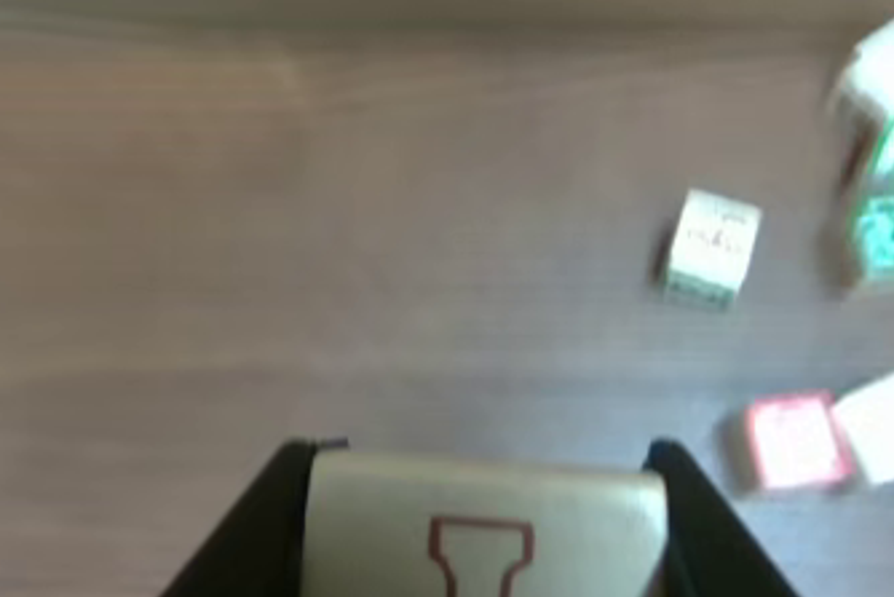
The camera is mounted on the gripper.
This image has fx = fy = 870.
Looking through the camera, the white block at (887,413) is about 0.297 metres away.
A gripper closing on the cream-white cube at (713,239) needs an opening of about 0.028 metres.
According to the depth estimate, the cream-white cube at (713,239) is 0.327 metres from the camera.
